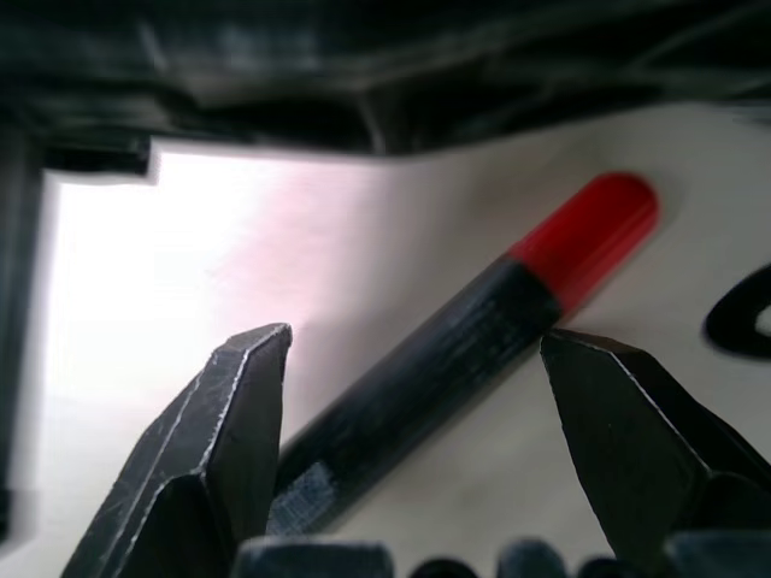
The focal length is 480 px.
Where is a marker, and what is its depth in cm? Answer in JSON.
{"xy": [536, 283], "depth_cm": 9.8}
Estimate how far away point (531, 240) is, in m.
0.102
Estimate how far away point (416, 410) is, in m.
0.099
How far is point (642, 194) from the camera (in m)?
0.098
